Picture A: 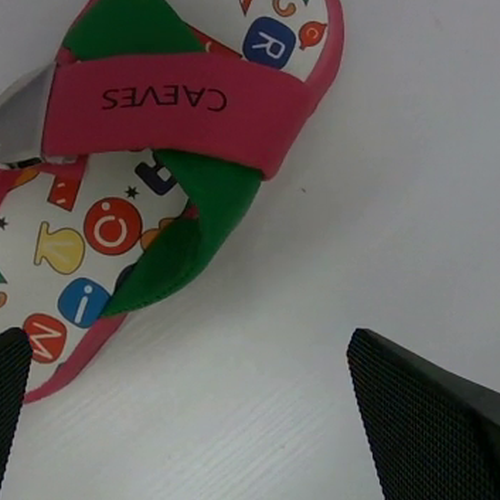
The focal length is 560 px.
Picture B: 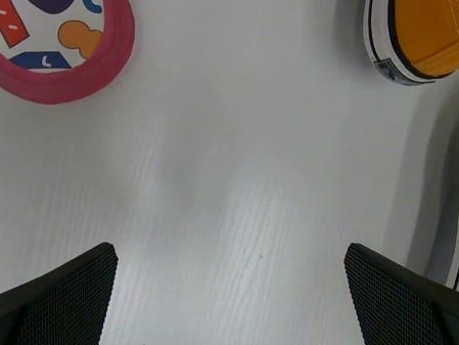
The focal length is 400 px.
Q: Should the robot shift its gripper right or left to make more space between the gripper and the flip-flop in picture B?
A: right
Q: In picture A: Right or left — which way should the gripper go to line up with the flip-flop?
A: left
